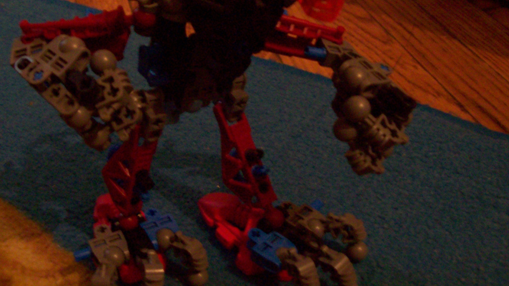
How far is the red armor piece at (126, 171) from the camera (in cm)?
30.7
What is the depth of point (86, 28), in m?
0.257
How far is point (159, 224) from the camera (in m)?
0.321
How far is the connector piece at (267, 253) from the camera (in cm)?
31.0
